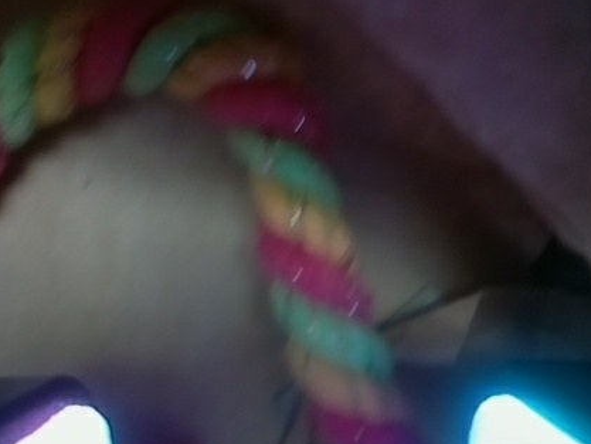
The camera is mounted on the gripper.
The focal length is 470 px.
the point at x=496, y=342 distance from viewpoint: 10.2 centimetres
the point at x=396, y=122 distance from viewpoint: 10.3 centimetres
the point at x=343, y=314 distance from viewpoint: 8.5 centimetres
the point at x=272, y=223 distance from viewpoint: 8.7 centimetres
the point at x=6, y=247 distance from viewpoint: 9.6 centimetres
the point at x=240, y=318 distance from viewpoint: 10.4 centimetres
